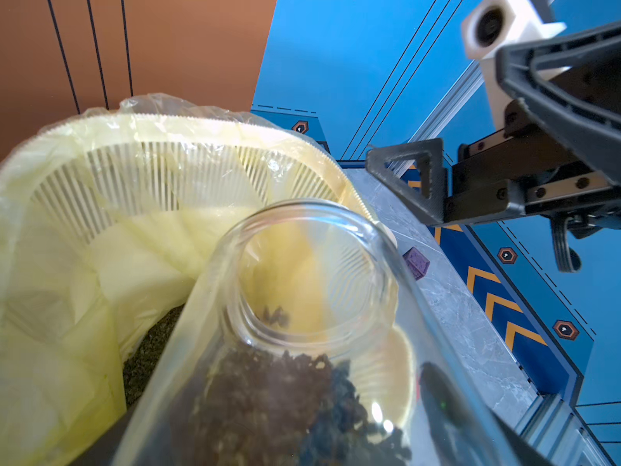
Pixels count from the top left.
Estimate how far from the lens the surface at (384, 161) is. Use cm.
Approximately 19.3 centimeters.
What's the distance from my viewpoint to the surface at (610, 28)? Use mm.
About 102 millimeters.
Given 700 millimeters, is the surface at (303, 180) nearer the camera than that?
Yes
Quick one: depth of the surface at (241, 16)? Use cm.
That's 39.2 centimeters.
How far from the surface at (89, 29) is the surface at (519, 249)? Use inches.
The distance is about 37.1 inches.
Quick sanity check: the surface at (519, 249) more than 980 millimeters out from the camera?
No
